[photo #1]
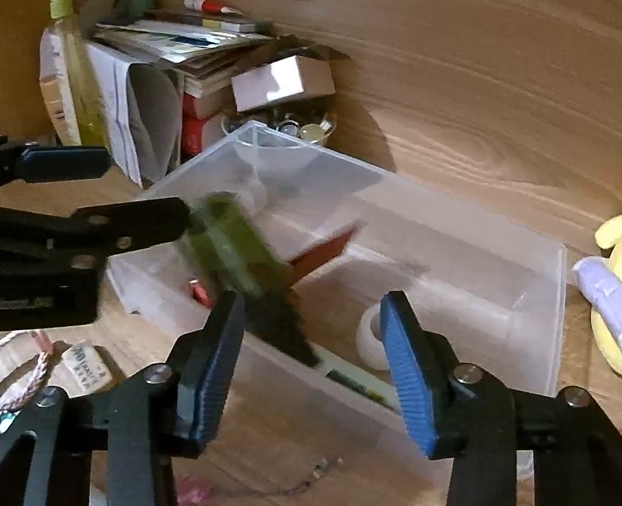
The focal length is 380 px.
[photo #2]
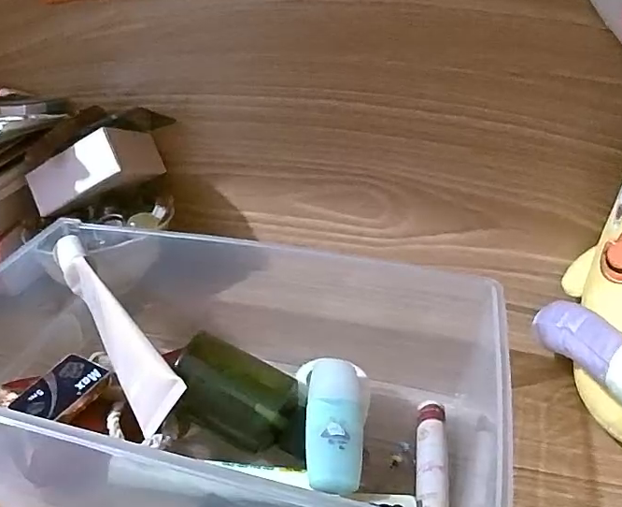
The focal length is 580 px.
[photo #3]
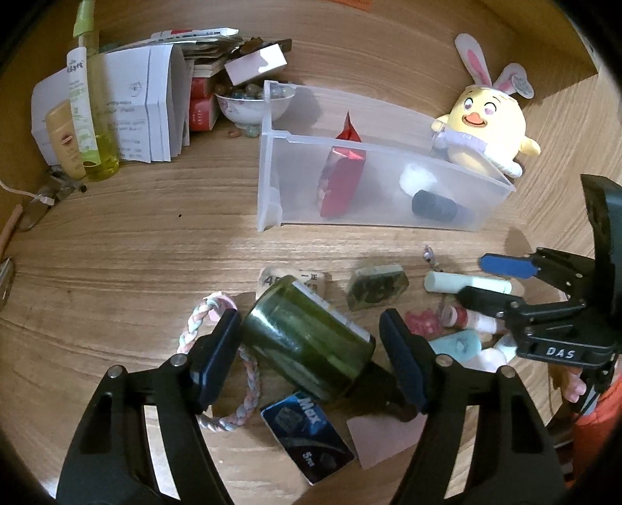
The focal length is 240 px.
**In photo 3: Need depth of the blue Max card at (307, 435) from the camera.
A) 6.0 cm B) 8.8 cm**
B

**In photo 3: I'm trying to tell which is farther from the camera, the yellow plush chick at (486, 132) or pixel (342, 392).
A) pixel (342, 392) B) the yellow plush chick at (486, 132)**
B

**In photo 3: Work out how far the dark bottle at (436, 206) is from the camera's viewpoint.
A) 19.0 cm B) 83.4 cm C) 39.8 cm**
A

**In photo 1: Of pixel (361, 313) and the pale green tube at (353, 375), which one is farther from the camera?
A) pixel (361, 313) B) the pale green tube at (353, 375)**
A

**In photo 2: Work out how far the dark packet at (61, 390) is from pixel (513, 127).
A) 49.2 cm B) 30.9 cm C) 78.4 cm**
B

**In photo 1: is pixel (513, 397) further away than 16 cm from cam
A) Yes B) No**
B

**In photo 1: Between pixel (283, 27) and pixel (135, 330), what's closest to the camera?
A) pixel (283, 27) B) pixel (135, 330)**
B

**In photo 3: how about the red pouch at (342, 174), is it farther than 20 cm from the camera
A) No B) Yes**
A

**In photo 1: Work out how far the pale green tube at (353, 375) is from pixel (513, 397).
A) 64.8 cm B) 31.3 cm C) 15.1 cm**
C

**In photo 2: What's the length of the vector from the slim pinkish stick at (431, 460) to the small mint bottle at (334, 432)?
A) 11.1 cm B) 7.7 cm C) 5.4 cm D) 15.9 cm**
C

